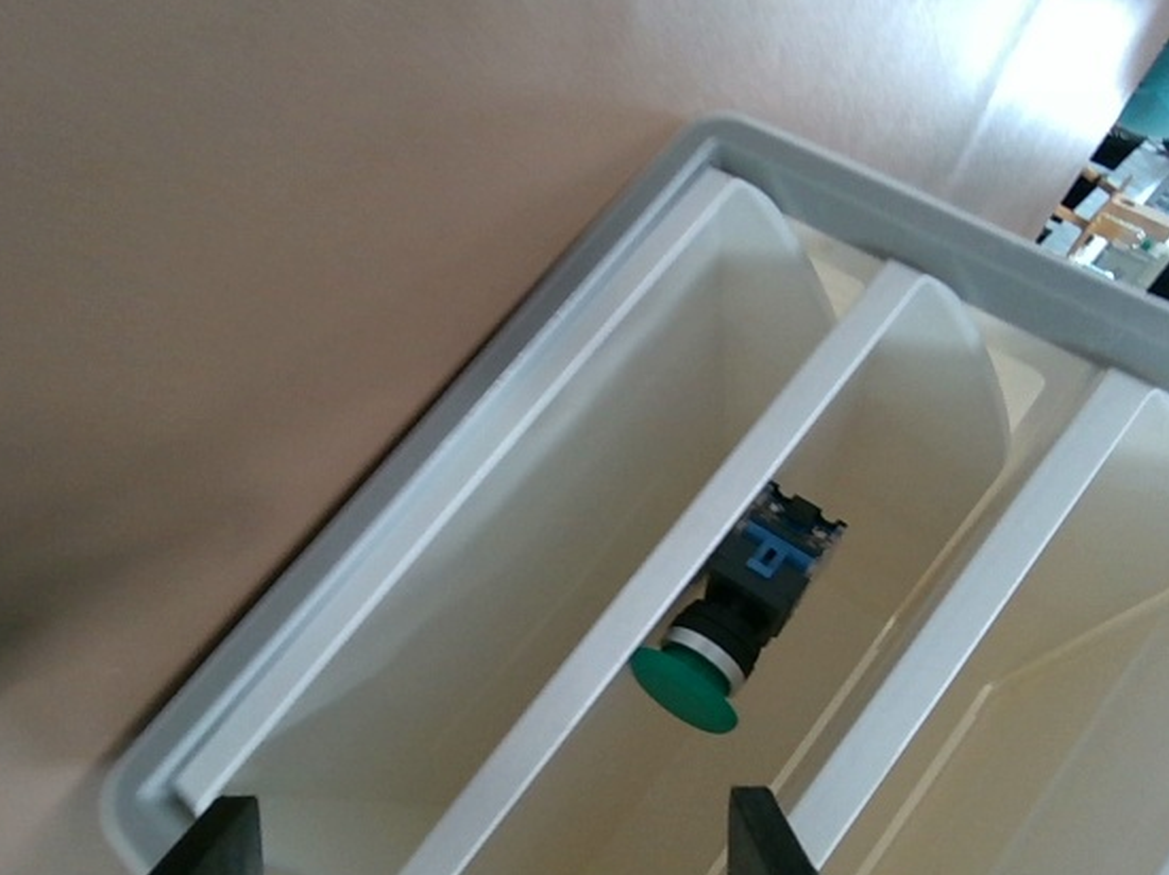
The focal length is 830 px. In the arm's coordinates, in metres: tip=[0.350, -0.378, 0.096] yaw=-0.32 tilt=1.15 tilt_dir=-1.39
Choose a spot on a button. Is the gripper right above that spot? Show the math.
Button: at (736, 610)
Spot straight below the gripper: (200, 521)
Gap right in the image ~ 0.099 m
Gap up in the image ~ -0.063 m
Image right, in the arm's axes = (cos(yaw), sin(yaw)) = (cos(-0.32), sin(-0.32)) = (0.949, -0.315)
Image up, in the arm's axes = (-sin(yaw), cos(yaw)) = (0.315, 0.949)
Move = gap right * image right + gap up * image up = 0.099 * (0.949, -0.315) + (-0.063) * (0.315, 0.949) = (0.074, -0.091) m
Target = tip + move = (0.350, -0.378) + (0.074, -0.091) = (0.424, -0.469) m
Distance to move = sqrt(0.074**2 + (-0.091)**2) = 0.117 m
Lined up (within 0.02 m)? 0.117 >= 0.02, so no
